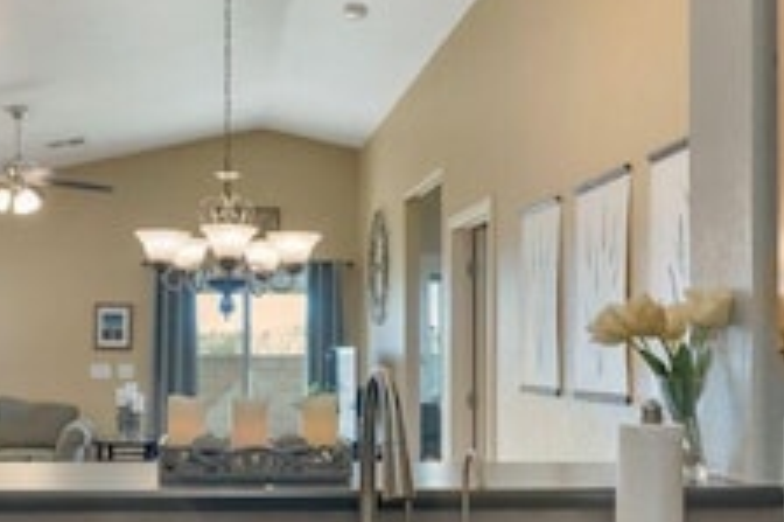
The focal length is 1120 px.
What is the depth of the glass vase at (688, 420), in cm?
208.4
